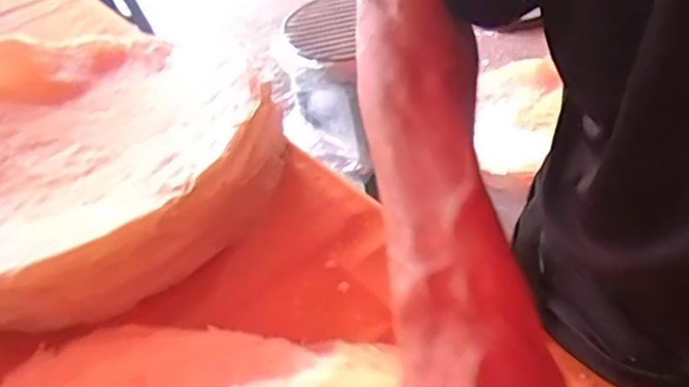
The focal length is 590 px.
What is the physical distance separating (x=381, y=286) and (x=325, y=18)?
1247 millimetres

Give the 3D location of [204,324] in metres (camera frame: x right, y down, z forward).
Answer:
(-0.111, 0.105, 0.480)

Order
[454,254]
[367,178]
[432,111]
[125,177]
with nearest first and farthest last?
[454,254] → [432,111] → [125,177] → [367,178]

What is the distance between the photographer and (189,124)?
0.568 metres

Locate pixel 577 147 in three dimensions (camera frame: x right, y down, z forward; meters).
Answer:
(0.136, -0.027, 0.338)

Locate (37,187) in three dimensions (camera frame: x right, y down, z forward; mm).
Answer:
(-267, -5, 543)

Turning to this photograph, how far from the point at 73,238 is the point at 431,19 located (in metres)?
0.319

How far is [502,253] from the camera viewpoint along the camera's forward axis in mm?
247

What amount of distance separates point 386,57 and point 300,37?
1287mm

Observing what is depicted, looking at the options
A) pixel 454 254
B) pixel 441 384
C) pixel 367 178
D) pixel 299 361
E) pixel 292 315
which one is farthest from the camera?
pixel 367 178

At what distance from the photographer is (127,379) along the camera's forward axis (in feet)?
1.403

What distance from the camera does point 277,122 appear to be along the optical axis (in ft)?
1.891

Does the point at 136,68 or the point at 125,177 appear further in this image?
the point at 136,68

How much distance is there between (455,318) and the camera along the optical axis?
0.764 ft

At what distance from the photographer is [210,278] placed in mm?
511

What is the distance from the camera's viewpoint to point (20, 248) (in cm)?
46.8

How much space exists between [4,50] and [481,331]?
25.98 inches

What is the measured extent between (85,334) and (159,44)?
14.00 inches

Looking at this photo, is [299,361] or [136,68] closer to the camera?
[299,361]

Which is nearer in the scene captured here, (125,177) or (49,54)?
(125,177)

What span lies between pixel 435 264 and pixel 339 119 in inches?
52.93

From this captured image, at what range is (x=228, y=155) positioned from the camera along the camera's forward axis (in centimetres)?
50.8

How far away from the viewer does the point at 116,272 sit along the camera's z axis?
0.479 metres
